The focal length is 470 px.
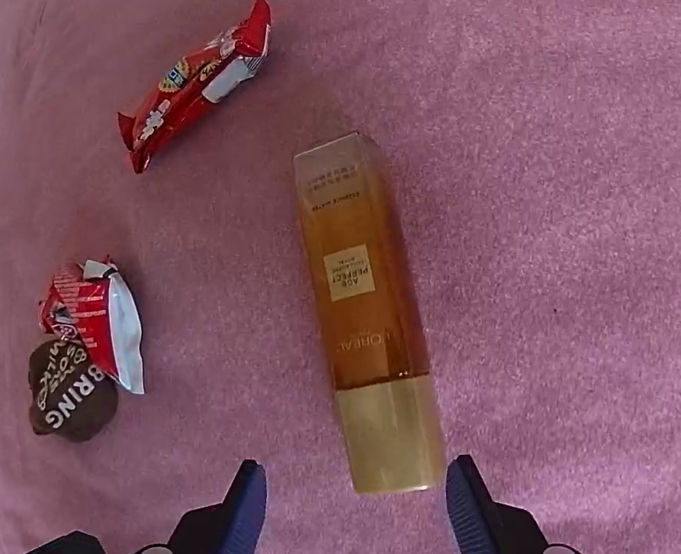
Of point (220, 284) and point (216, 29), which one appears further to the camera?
point (216, 29)

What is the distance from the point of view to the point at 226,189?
0.213 m

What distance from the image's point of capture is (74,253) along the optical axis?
272 millimetres

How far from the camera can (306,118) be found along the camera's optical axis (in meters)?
0.198

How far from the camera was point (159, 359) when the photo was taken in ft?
0.713

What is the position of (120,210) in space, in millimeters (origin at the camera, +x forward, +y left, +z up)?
(252, 128, 42)

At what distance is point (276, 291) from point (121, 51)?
244 mm

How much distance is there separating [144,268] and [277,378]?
0.337 feet

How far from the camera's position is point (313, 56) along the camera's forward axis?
20.4 centimetres

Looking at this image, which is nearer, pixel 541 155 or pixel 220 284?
pixel 541 155

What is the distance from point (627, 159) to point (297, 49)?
15.4 centimetres

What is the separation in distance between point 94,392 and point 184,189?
4.56 inches

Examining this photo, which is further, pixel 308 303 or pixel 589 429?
pixel 308 303

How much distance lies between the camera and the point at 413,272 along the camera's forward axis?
0.540 feet

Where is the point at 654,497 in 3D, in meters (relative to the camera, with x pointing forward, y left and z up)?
(0.112, -0.101, -0.066)

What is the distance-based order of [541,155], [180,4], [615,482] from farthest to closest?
[180,4]
[541,155]
[615,482]

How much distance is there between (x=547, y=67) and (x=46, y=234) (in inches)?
13.02

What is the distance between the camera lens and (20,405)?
0.297 meters

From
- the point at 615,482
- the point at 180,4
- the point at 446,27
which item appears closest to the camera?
the point at 615,482

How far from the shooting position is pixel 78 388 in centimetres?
21.7

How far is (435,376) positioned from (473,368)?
1.4 cm

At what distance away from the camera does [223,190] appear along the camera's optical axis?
0.214m

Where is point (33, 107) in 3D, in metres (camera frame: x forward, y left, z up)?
(0.360, 0.291, 0.175)
